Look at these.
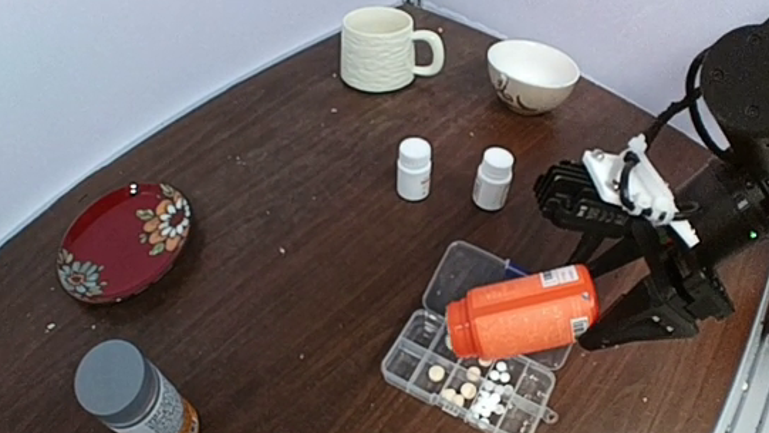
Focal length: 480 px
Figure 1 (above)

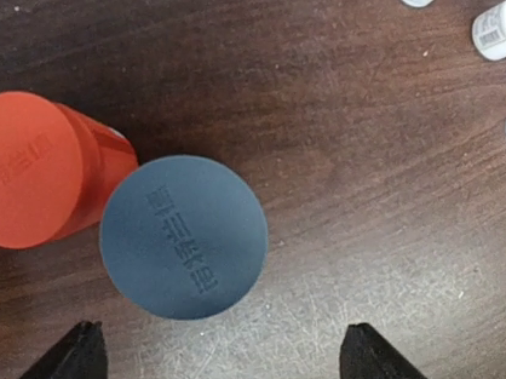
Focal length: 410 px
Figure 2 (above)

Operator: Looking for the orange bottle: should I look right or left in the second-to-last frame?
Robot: Right
